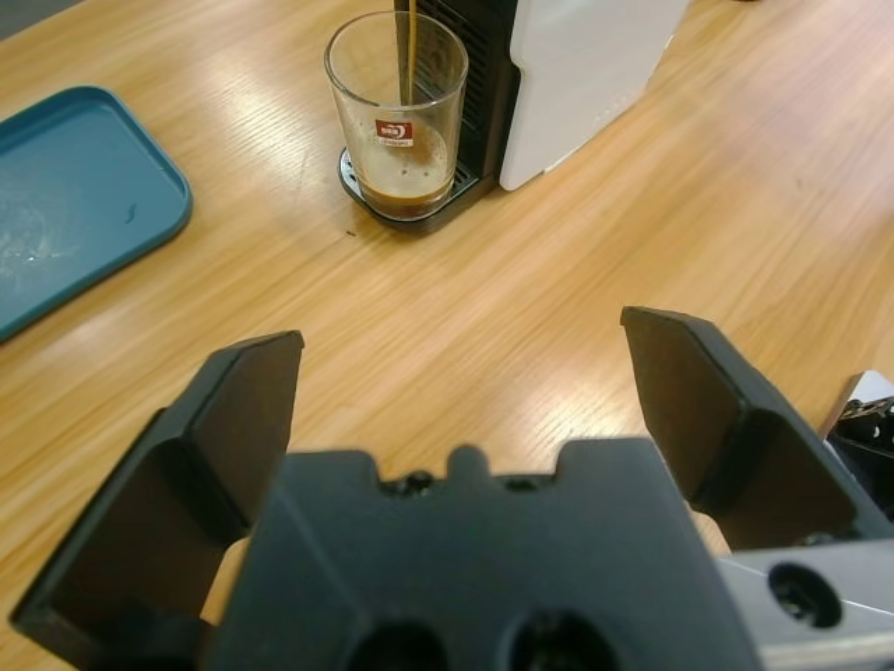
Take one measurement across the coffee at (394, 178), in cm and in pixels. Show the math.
Physical span ≈ 5.9 cm
Edges: (364, 193), (447, 154)
Apparent span = √((447 − 364)² + (193 − 154)²) = 92 px
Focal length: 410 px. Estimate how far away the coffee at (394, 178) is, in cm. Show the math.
Depth = focal length × physical span ÷ apparent span = 410 × 5.9 ÷ 92 = 26.3 cm
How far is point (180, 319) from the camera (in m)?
0.266
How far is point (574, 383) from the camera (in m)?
0.274
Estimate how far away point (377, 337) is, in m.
0.274
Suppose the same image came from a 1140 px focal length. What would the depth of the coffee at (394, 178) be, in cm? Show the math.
Depth = focal length × physical span ÷ apparent span = 1140 × 5.9 ÷ 92 = 73.1 cm
